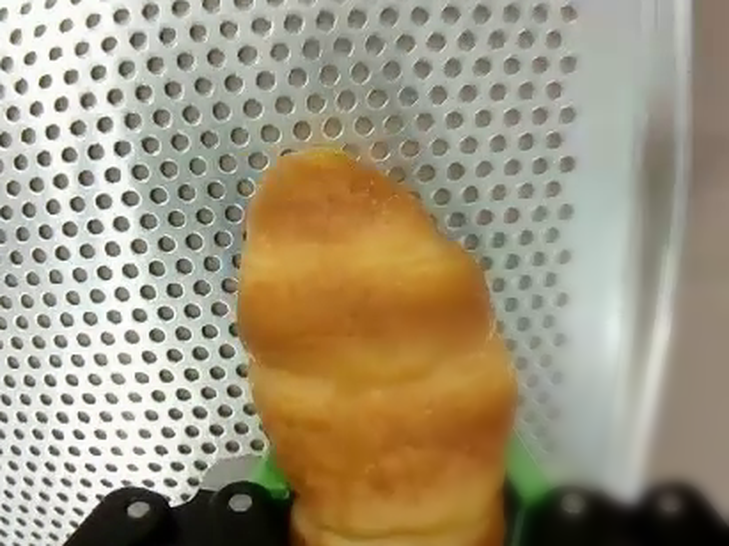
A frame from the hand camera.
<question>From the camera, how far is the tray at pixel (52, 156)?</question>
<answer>161 mm</answer>
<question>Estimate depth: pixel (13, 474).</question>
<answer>201 mm</answer>
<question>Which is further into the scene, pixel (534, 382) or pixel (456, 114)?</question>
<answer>Pixel (534, 382)</answer>
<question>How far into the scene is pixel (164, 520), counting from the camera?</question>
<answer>96 mm</answer>
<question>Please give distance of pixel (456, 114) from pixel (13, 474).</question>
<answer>194 mm</answer>
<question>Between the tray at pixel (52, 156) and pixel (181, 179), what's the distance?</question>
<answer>38 mm</answer>
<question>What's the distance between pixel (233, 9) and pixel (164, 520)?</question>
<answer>119 mm</answer>
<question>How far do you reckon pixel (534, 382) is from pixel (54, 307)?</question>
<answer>150 mm</answer>
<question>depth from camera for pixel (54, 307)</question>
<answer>178 mm</answer>
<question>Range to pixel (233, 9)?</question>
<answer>150 mm</answer>
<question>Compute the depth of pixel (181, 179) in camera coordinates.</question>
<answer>166 mm</answer>
